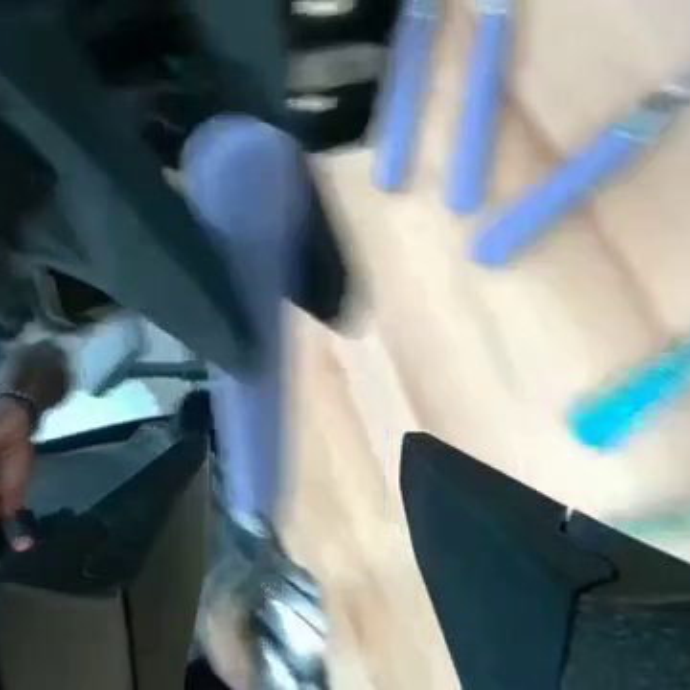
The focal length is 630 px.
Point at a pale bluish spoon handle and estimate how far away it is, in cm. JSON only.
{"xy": [526, 221], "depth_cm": 26.2}
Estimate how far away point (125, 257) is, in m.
0.110
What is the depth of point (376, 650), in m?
0.397
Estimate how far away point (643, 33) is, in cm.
21.9
